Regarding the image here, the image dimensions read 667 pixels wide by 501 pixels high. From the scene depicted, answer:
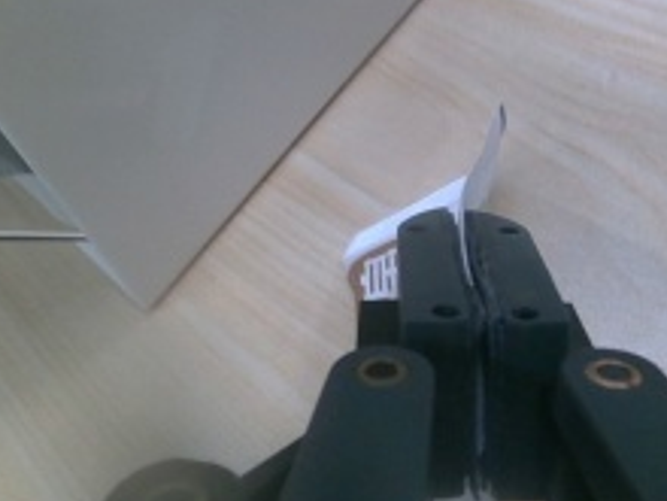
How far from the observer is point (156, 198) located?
0.14m

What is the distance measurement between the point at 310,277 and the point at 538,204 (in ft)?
0.16

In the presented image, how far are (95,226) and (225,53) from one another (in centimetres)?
4.2

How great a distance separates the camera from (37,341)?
0.16 meters

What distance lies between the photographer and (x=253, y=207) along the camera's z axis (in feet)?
0.51

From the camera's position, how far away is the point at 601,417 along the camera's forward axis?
62 millimetres

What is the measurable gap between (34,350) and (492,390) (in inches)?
4.77

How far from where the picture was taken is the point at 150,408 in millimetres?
143

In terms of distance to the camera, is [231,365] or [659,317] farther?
[231,365]

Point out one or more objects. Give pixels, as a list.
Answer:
- white packet [453, 201]

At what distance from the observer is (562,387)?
0.228 feet

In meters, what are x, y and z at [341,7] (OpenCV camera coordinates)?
(0.002, -0.054, 0.146)

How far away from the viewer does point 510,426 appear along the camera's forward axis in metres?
0.08

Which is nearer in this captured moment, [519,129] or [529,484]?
[529,484]

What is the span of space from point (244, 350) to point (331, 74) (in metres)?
0.07

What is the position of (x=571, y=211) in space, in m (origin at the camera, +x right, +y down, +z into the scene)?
(0.047, -0.008, 0.125)

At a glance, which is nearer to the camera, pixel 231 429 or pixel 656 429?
pixel 656 429

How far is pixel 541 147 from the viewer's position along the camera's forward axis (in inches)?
5.26
